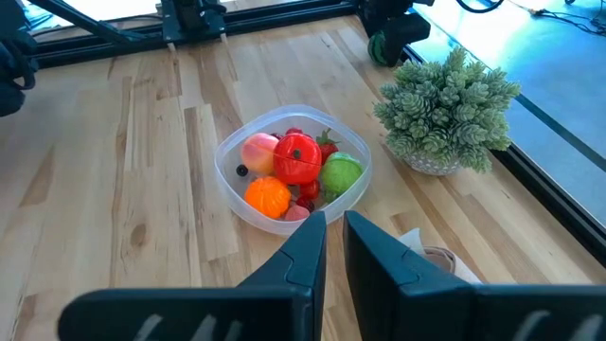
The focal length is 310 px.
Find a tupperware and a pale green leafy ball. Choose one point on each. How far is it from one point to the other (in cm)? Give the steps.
Tupperware: pixel (269, 224), depth: about 35.6 cm
Pale green leafy ball: pixel (445, 108), depth: about 34.3 cm
Gap across the image: about 23.7 cm
Depth gap = 35.6 - 34.3 = 1.3 cm
Distance = sqrt(gap across the image^2 + depth gap^2) = sqrt(23.7^2 + 1.3^2) = 23.7 cm
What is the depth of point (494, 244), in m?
0.364
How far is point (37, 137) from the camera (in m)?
0.494
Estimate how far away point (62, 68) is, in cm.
63.4
